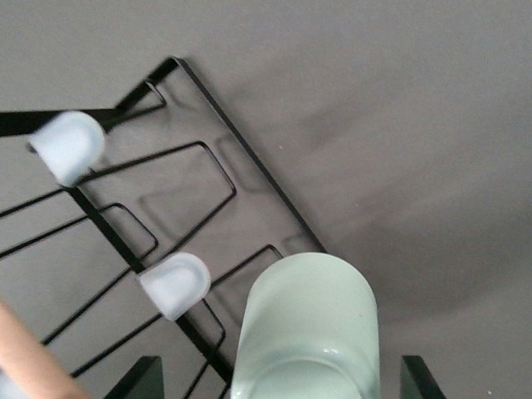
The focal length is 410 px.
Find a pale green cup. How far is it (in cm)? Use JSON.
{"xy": [305, 366], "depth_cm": 15.1}
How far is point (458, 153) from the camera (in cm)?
27.3
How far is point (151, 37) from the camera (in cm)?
27.6
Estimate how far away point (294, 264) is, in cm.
21.6
